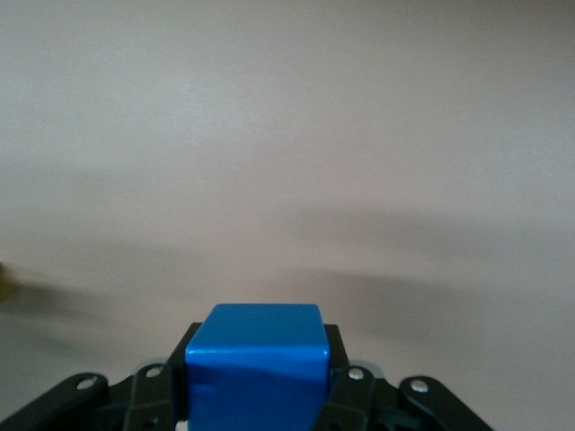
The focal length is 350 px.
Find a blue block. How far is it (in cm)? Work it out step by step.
Location: (255, 373)
Edge pixels: (186, 367), (329, 367)
Apparent size = 329 − 186 = 143 px
Physical size ≈ 5.1 cm
Distance from the camera = focal length × physical size ÷ apparent size = 350 × 5.1 ÷ 143 = 12.5 cm
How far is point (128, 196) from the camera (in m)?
0.33
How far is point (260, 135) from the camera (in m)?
0.31
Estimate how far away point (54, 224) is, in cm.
33.6
